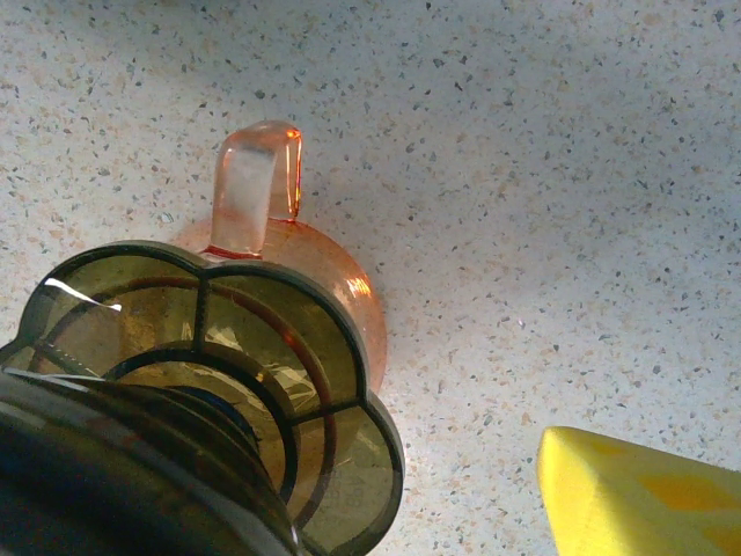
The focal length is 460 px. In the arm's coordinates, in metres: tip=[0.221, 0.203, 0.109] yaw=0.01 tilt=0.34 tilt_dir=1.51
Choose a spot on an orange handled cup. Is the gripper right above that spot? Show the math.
Orange handled cup: pixel (347, 290)
Going straight down, the gripper lands at: (378, 436)
Offset right in the picture ≈ -0.010 m
Offset up in the picture ≈ 0.021 m
Picture right, in the arm's axes = (cos(yaw), sin(yaw)) = (cos(0.01), sin(0.01)) = (1.000, 0.010)
Picture up, in the arm's axes = (-sin(yaw), cos(yaw)) = (-0.010, 1.000)
Move = offset right * picture right + offset up * picture up = -0.010 * (1.000, 0.010) + 0.021 * (-0.010, 1.000) = (-0.010, 0.021) m
Goal = tip + move = (0.221, 0.203) + (-0.010, 0.021) = (0.211, 0.224) m
Distance to move = sqrt((-0.010)^2 + 0.021^2) = 0.023 m
Lined up (within 0.02 m)? 0.023 >= 0.02, so no
